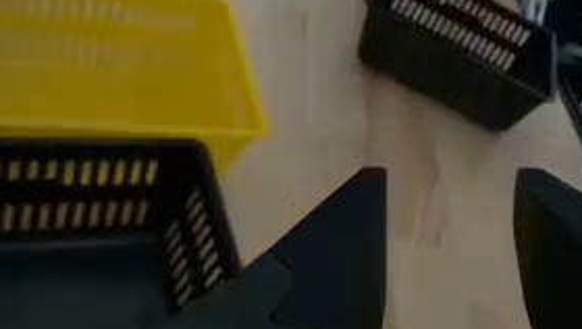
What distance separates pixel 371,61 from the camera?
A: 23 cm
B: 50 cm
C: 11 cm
B: 50 cm
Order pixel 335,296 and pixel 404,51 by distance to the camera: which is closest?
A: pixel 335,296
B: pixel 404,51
A: pixel 335,296
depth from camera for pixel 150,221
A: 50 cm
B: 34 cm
B: 34 cm
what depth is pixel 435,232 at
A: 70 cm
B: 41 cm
B: 41 cm
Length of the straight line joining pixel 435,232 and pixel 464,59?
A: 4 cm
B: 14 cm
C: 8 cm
B: 14 cm
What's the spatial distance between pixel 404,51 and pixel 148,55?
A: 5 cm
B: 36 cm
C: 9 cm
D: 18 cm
D: 18 cm
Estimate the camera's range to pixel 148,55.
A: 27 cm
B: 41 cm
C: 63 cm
B: 41 cm
